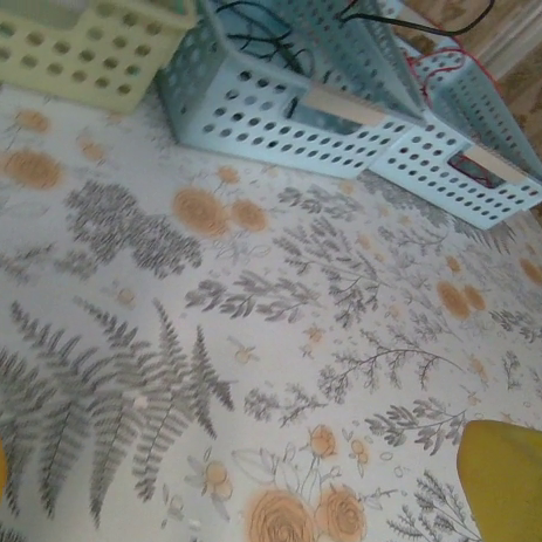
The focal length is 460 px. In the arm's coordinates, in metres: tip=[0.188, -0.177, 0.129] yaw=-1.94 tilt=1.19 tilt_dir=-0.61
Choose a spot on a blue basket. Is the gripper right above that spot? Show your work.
Blue basket: at (320, 105)
Going straight down, the gripper lands at: (77, 536)
Gap right in the image ≈ 0.095 m
Gap up in the image ≈ 0.256 m
Image right, in the arm's axes = (cos(yaw), sin(yaw)) = (cos(-1.94), sin(-1.94)) = (-0.361, -0.933)
Image up, in the arm's axes = (-sin(yaw), cos(yaw)) = (0.933, -0.361)
Move = gap right × image right + gap up × image up = 0.095 × (-0.361, -0.933) + 0.256 × (0.933, -0.361) = (0.205, -0.181) m
Target = tip + move = (0.188, -0.177) + (0.205, -0.181) = (0.393, -0.358) m
Length of the move = √(0.205² + (-0.181)²) = 0.273 m
Lined up (within 0.02 m)? 0.273 ≥ 0.02, so no
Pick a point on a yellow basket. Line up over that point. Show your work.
Yellow basket: at (98, 55)
Going straight down, the gripper lands at: (77, 536)
Gap right in the image ≈ -0.049 m, after correcting for the viewing angle (in raw pixels, the point is right of the landing spot)
Gap up in the image ≈ 0.242 m
Image right, in the arm's axes = (cos(yaw), sin(yaw)) = (cos(-1.94), sin(-1.94)) = (-0.361, -0.933)
Image up, in the arm's axes = (-sin(yaw), cos(yaw)) = (0.933, -0.361)
Move = gap right × image right + gap up × image up = -0.049 × (-0.361, -0.933) + 0.242 × (0.933, -0.361) = (0.243, -0.042) m
Target = tip + move = (0.188, -0.177) + (0.243, -0.042) = (0.431, -0.219) m
Length of the move = √(0.243² + (-0.042)²) = 0.247 m
Lined up before moving (within 0.02 m)? 0.247 ≥ 0.02, so no
